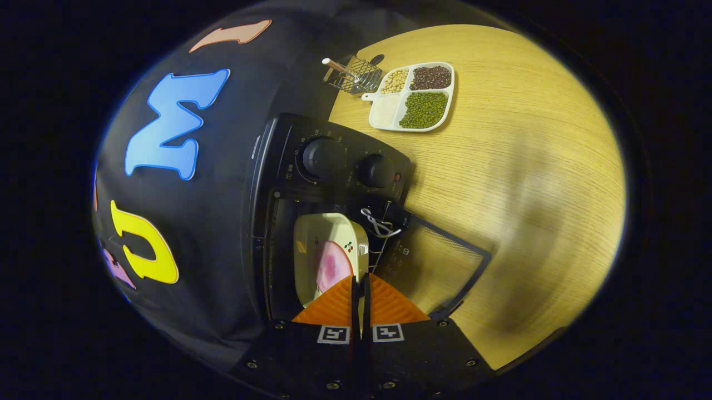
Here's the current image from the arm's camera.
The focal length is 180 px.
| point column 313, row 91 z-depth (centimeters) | 38.8 |
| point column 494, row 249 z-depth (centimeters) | 15.1 |
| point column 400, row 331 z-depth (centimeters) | 5.9 |
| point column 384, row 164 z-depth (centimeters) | 17.7 |
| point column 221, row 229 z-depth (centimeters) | 38.2 |
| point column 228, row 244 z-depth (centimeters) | 40.8 |
